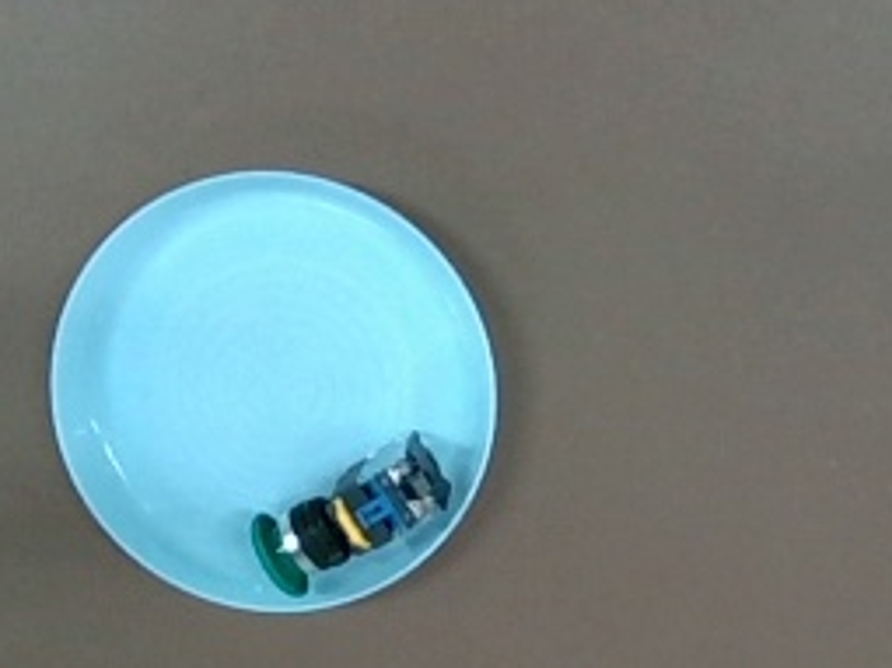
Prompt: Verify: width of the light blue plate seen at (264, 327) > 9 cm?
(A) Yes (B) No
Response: A

